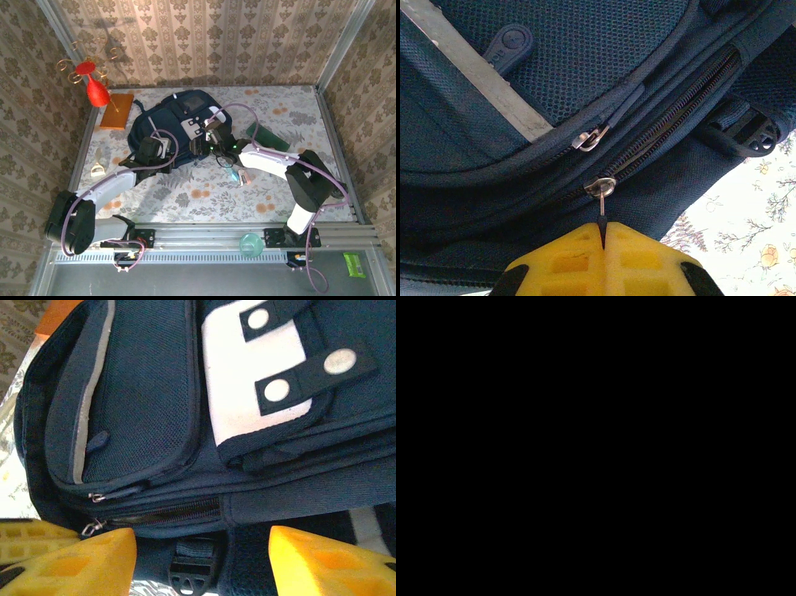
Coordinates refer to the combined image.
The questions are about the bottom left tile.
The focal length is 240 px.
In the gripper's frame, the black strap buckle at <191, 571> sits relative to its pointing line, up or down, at 0.053 m down.
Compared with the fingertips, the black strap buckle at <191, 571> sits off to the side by 0.006 m left.
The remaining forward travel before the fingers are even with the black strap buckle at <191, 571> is 0.027 m.
